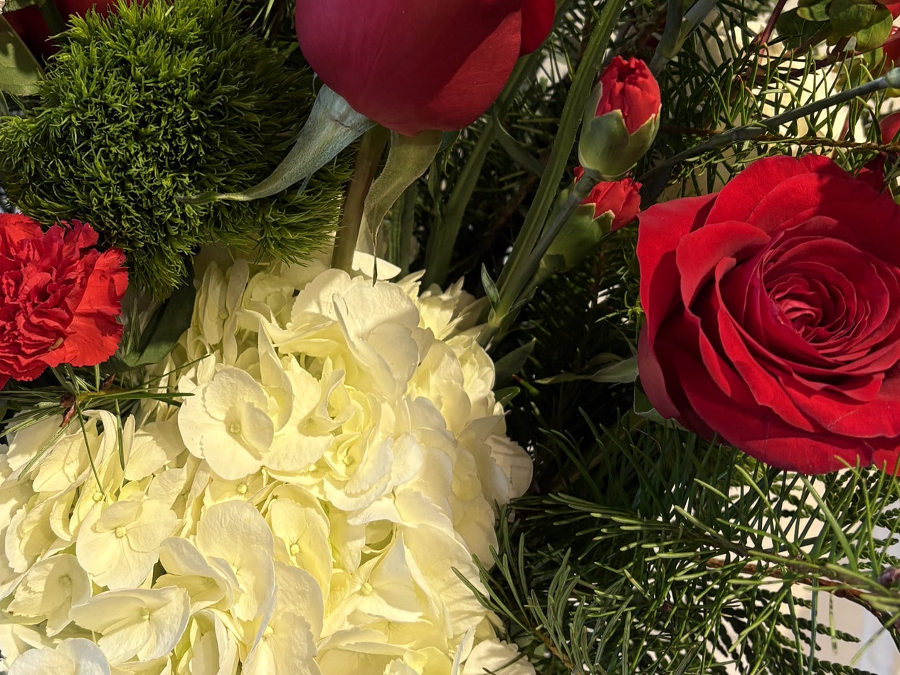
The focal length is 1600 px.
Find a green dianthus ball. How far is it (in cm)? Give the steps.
Position in the image: (169, 137)
Edge pixels: (36, 99), (340, 190)
Size in the image = sqrt((340 - 36)^2 + (190 - 99)^2) = 317 px
True size: about 7.0 cm
Depth = focal length * true size / size in the image = 1600 * 7.0 / 317 = 35.3 cm
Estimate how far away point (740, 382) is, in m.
0.319
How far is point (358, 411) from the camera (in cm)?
36.1
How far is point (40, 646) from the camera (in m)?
0.353
